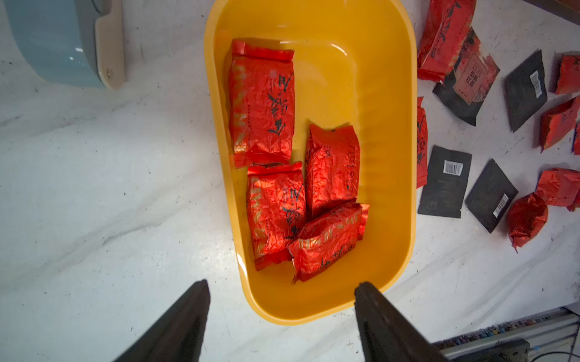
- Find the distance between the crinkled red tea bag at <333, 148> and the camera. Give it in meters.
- Around 0.202 meters.
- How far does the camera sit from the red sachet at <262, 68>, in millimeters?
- Around 172 millimeters.
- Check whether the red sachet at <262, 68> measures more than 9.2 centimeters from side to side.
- No.
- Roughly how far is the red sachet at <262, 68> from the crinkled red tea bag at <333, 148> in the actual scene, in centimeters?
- Around 9.4 centimeters.
